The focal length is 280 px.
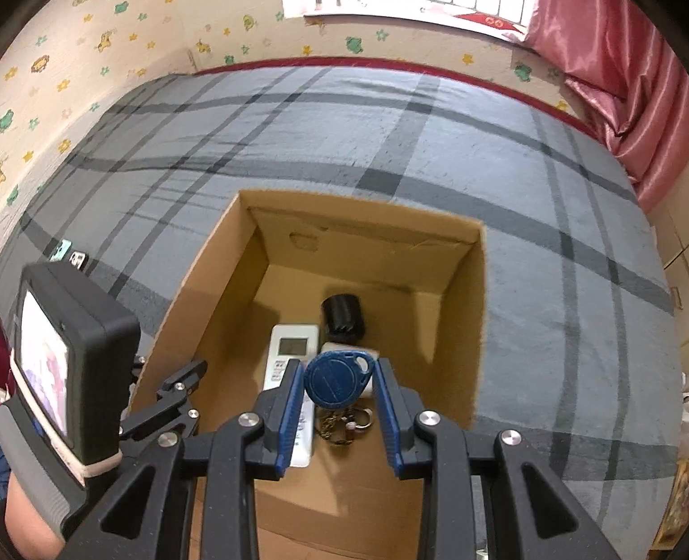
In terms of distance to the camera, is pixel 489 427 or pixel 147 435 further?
pixel 489 427

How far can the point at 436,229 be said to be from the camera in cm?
21.1

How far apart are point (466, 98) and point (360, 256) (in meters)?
0.60

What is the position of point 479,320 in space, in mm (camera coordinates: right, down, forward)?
(87, 25, 161)

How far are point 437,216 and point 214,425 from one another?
0.28 metres

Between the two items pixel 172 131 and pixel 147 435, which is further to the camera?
pixel 172 131

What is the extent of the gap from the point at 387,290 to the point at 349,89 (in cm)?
56.8

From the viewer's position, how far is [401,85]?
1.896 ft

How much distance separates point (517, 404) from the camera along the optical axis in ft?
0.72

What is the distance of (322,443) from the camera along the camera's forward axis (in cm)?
21.7

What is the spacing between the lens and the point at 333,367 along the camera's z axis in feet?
0.39

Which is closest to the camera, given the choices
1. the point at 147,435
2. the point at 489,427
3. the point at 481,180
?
the point at 147,435

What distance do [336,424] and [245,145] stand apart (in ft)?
1.71

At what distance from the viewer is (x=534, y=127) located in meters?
0.49

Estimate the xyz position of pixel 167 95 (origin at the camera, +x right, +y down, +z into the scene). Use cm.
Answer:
(-66.9, -72.4, 71.8)

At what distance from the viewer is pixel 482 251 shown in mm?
184

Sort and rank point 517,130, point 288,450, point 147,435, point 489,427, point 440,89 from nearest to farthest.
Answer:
point 288,450 → point 147,435 → point 489,427 → point 517,130 → point 440,89

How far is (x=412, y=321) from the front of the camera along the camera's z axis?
277 millimetres

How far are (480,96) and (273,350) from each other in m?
0.77

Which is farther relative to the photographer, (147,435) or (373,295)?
(373,295)

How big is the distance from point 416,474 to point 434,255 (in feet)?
0.66

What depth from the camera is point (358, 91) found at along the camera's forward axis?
572 millimetres

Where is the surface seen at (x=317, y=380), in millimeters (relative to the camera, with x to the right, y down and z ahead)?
(-12, 45, 117)
